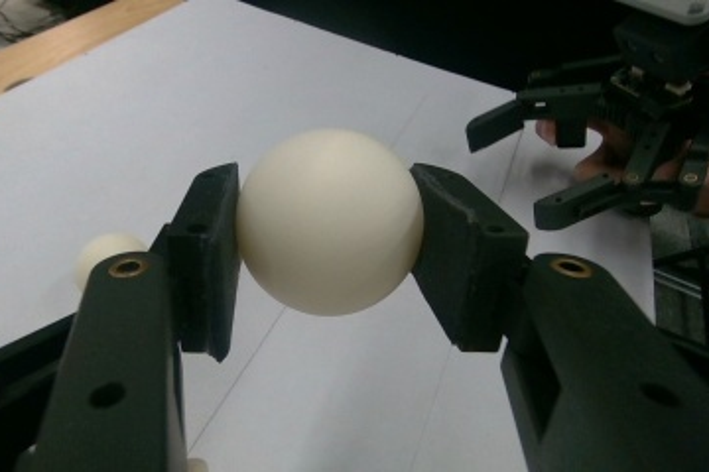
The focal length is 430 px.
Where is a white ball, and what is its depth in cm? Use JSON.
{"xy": [329, 221], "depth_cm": 8.9}
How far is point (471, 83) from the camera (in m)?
0.433
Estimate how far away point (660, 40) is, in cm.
22.2
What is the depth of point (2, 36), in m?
1.660
